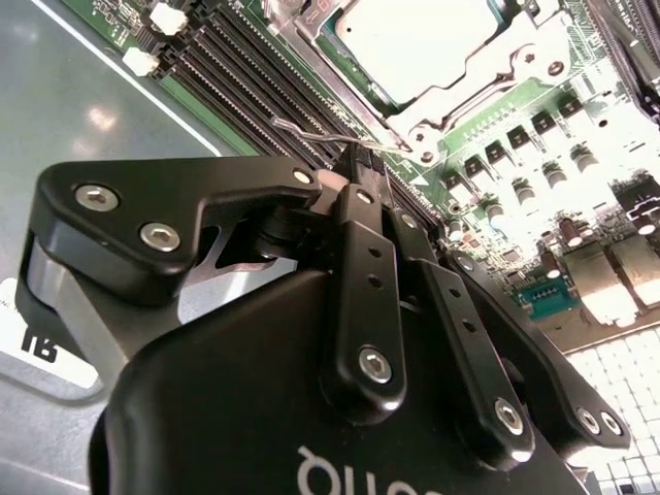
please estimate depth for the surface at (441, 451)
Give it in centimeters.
Maybe 6.9 centimeters.
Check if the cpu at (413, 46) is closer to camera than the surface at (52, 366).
No
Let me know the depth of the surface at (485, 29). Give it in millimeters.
Approximately 136 millimeters.
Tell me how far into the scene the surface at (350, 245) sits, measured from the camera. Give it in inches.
Approximately 3.7 inches.
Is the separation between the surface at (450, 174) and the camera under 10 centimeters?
No
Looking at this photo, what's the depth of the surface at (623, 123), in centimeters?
Looks like 15.9 centimeters.
